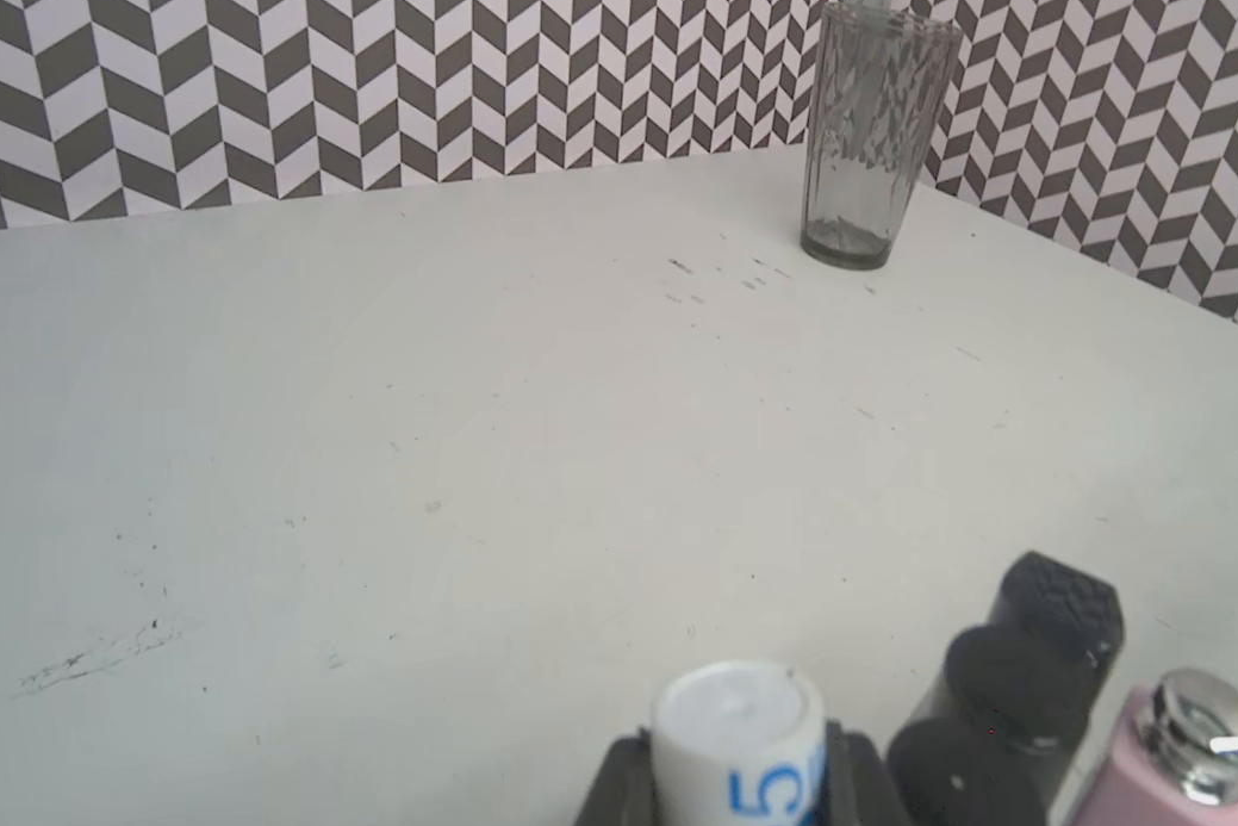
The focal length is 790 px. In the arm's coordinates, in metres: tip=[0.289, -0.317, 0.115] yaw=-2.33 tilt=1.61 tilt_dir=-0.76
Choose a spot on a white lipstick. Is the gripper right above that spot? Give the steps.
White lipstick: at (738, 787)
Spot straight below the gripper: (715, 755)
Error right in the picture ~ 0.000 m
Error up in the picture ~ -0.011 m
Picture right, in the arm's axes = (cos(yaw), sin(yaw)) = (cos(-2.33), sin(-2.33)) = (-0.688, -0.725)
Picture up, in the arm's axes = (-sin(yaw), cos(yaw)) = (0.725, -0.688)
Move = error right * picture right + error up * picture up = 0.000 * (-0.688, -0.725) + (-0.011) * (0.725, -0.688) = (-0.008, 0.008) m
Target = tip + move = (0.289, -0.317) + (-0.008, 0.008) = (0.281, -0.309) m
Distance to move = sqrt((-0.008)**2 + 0.008**2) = 0.011 m
Lined up (within 0.02 m)? 0.011 < 0.02, so yes
